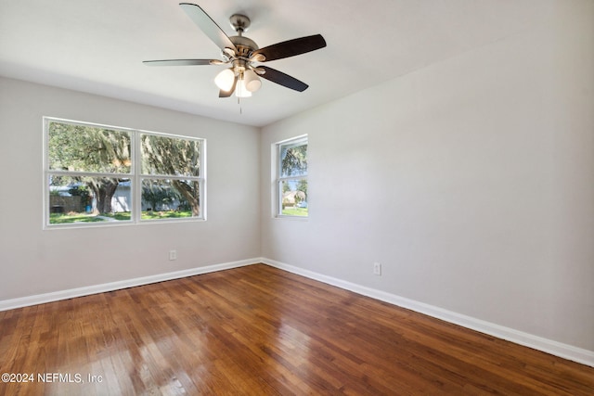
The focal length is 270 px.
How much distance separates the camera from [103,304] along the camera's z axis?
2932 millimetres

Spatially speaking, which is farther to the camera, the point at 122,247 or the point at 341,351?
the point at 122,247

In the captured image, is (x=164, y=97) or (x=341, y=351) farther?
(x=164, y=97)

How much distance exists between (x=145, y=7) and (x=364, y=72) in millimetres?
1985

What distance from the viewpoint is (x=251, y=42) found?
1.94 m

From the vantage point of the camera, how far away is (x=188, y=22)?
2004mm

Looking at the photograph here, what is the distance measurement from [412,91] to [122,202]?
3820 mm

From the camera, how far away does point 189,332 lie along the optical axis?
7.59ft

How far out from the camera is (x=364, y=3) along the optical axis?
5.95ft

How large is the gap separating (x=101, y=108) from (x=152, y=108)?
1.96 ft

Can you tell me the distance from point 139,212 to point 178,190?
63 centimetres

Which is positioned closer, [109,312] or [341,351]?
[341,351]

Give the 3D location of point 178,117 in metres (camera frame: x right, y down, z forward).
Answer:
(-1.77, -1.21, 4.01)

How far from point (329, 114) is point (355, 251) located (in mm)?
1858

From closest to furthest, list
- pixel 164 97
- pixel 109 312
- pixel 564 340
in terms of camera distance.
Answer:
pixel 564 340
pixel 109 312
pixel 164 97

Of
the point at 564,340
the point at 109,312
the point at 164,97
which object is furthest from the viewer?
the point at 164,97

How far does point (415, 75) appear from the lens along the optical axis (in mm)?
2746

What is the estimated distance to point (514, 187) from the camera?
216 centimetres

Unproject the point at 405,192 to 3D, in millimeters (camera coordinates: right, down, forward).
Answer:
(1149, -59, 2850)

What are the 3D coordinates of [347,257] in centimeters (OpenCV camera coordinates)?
(64, 76, 342)

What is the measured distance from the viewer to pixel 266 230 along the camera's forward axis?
15.7ft

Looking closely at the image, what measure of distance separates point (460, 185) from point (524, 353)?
136cm

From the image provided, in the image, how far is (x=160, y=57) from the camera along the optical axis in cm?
247
